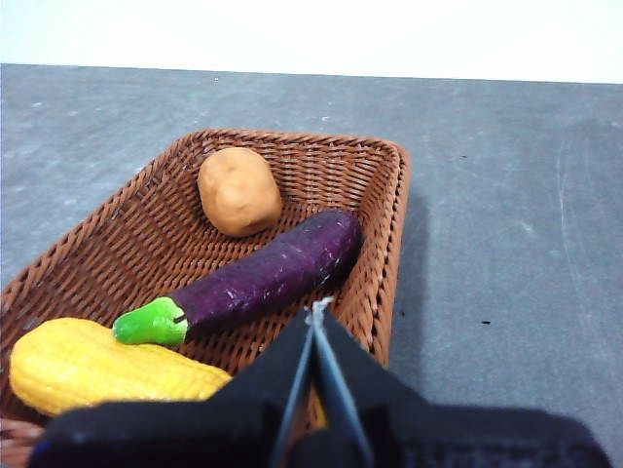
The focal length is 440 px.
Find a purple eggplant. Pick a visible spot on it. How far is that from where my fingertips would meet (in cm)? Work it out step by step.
Where the fingertips would meet: at (318, 317), depth ≈ 13.4 cm
Purple eggplant: at (262, 277), depth ≈ 24.3 cm
Forward = object depth − fingertip depth = 24.3 − 13.4 = 10.9 cm
Right of the fingertips ≈ -3.2 cm
Down from the fingertips ≈ -0.1 cm
Straight-line distance = √(forward² + right² + down²) = √(10.9² + (-3.2)² + (-0.1)²) = 11.4 cm
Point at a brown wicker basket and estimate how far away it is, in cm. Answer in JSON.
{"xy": [116, 235], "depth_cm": 28.2}
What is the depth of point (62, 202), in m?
0.408
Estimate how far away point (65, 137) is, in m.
0.527
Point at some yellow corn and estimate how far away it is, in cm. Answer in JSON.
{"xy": [98, 365], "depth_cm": 19.0}
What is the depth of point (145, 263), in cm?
29.8
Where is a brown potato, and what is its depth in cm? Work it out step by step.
Location: (240, 192)
Edge pixels: (201, 205), (273, 178)
Span in pixels = √((273 − 201)² + (205 − 178)²) = 77 px
Actual span ≈ 5.5 cm
Depth = focal length × actual span ÷ span in pixels = 440 × 5.5 ÷ 77 = 31.4 cm
